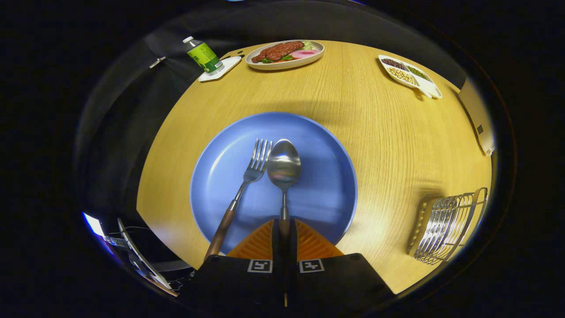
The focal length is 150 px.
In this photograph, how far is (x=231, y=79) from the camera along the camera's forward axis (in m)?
0.30

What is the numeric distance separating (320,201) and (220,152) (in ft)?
0.51

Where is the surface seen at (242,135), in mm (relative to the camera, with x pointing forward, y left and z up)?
(200, 57, 39)

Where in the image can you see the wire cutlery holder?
(446,227)

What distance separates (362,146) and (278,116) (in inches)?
4.57

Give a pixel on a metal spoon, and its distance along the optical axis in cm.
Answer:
(283, 166), 16.2 cm

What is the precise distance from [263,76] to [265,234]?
0.33 m

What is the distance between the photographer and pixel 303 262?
0.202 ft

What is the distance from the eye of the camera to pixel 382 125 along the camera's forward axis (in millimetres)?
166

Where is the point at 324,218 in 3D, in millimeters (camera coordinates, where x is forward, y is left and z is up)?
(138, -45, -73)

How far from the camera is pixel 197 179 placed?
0.18m

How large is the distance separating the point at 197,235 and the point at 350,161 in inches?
9.92

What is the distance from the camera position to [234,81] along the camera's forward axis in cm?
29.2

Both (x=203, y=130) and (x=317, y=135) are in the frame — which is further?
(x=203, y=130)

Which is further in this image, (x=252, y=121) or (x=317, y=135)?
(x=252, y=121)

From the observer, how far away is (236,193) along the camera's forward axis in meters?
0.18

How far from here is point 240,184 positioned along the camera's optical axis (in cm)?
17.9

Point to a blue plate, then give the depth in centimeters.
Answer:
(322, 186), 15.3 centimeters

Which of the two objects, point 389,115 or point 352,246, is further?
point 389,115

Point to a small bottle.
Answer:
[203, 55]

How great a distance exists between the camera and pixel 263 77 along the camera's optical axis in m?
0.27

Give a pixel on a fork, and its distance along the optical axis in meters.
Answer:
(247, 182), 0.174 meters
